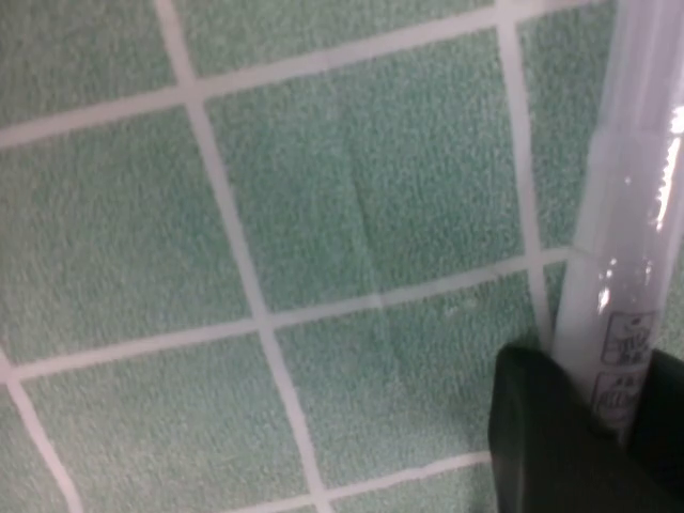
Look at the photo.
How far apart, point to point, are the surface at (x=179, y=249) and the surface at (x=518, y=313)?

57mm.

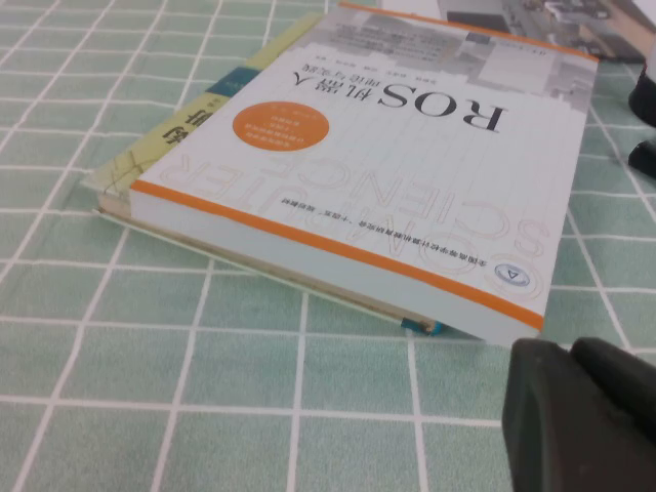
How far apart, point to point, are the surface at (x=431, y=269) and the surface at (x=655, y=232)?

163mm.

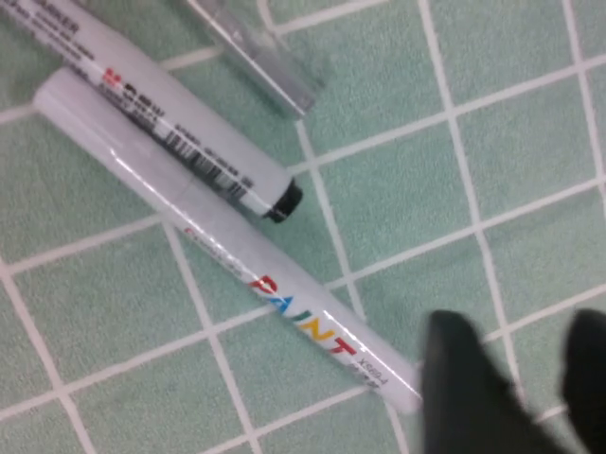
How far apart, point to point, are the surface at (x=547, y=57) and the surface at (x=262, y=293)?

116mm.

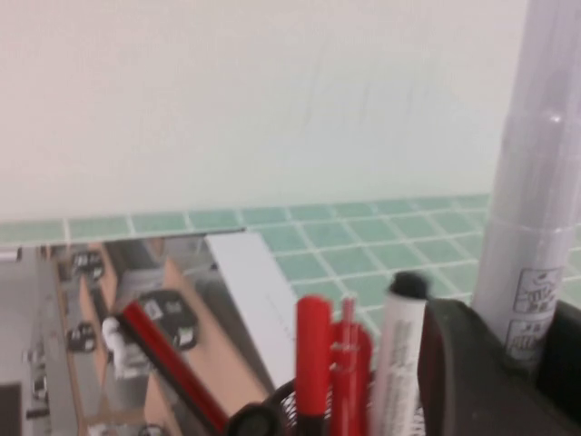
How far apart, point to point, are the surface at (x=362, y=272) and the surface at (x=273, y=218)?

103mm.

